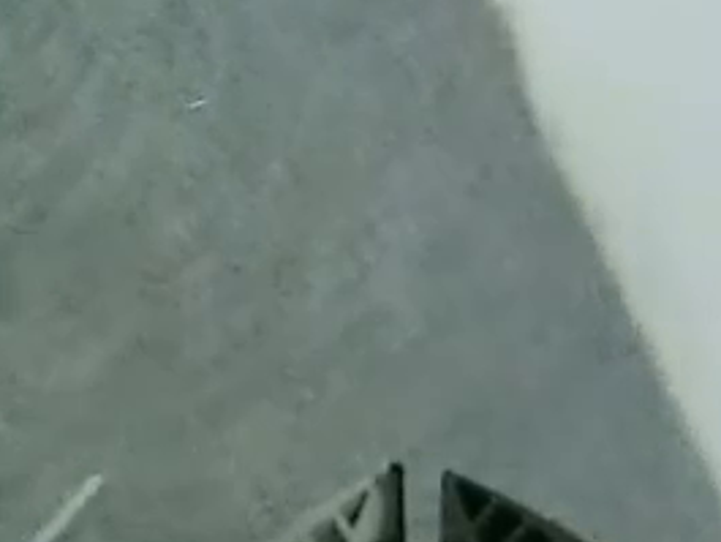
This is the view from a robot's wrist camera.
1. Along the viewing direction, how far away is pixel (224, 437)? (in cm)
31.1
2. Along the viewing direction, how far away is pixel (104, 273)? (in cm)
30.4
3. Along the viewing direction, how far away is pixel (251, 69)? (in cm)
34.7
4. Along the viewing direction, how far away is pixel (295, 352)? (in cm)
33.1
